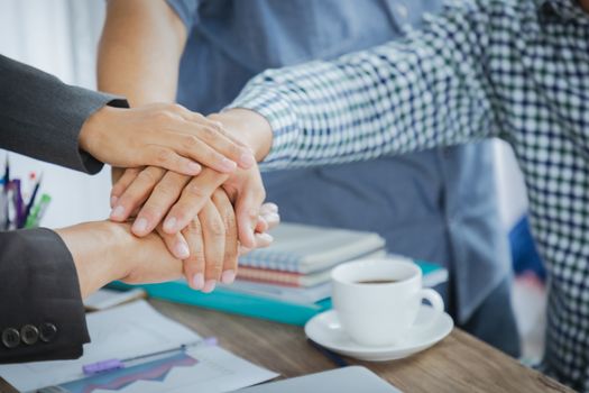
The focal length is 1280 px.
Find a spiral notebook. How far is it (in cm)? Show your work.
Location: (312, 248)
Endpoints: (239, 258), (384, 240)
Span in pixels = √((384 − 239)² + (258 − 240)²) = 146 px
Actual span ≈ 16.2 cm
Depth = focal length × actual span ÷ span in pixels = 1280 × 16.2 ÷ 146 = 142.0 cm
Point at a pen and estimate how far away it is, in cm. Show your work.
Location: (143, 357)
Endpoints: (82, 371), (215, 339)
Span in pixels = √((215 − 82)² + (371 − 339)²) = 137 px
Actual span ≈ 13.3 cm
Depth = focal length × actual span ÷ span in pixels = 1280 × 13.3 ÷ 137 = 124.3 cm
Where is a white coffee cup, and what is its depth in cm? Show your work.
Location: (380, 299)
Endpoints: (332, 295), (443, 303)
Span in pixels = √((443 − 332)² + (303 − 295)²) = 111 px
Actual span ≈ 10.8 cm
Depth = focal length × actual span ÷ span in pixels = 1280 × 10.8 ÷ 111 = 124.5 cm
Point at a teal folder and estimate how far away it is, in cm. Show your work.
Location: (256, 301)
Endpoints: (111, 288), (444, 277)
Span in pixels = √((444 − 111)² + (288 − 277)²) = 333 px
Actual span ≈ 36.1 cm
Depth = focal length × actual span ÷ span in pixels = 1280 × 36.1 ÷ 333 = 138.8 cm
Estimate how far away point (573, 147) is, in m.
1.570
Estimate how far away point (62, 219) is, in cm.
174.1
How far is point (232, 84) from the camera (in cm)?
168.7
